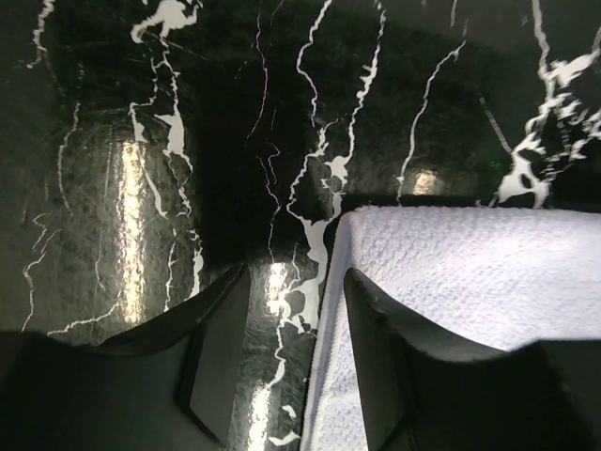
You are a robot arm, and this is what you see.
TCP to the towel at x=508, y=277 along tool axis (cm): 1.8
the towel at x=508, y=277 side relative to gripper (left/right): right
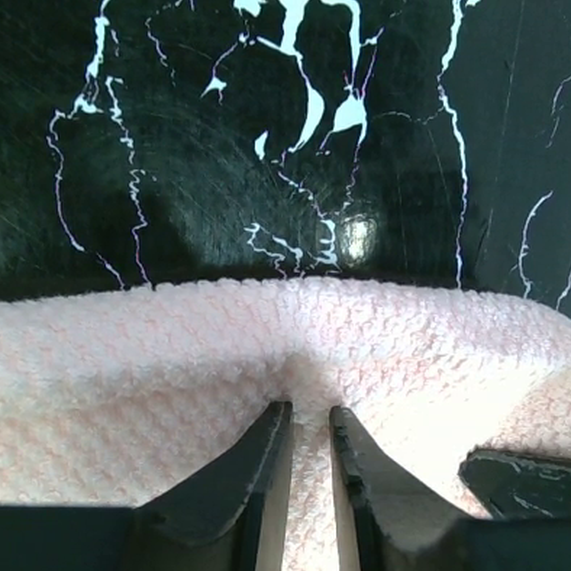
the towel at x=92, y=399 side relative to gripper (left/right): left
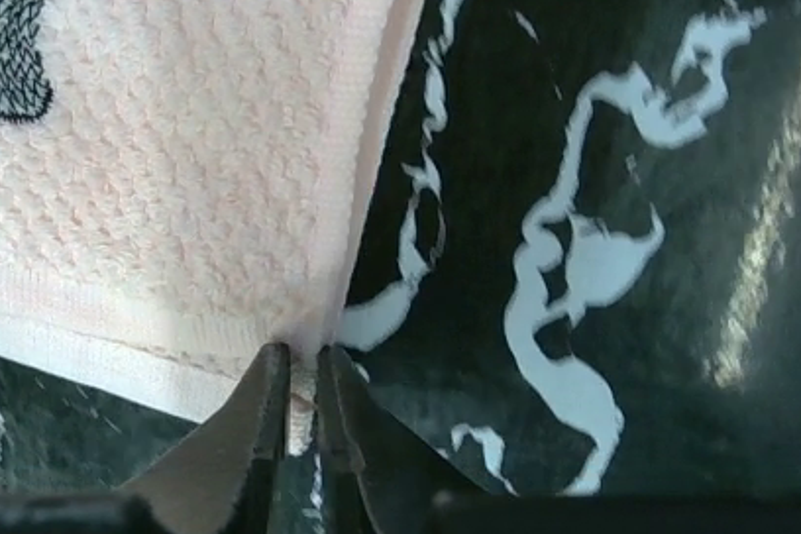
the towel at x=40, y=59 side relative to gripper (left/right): left
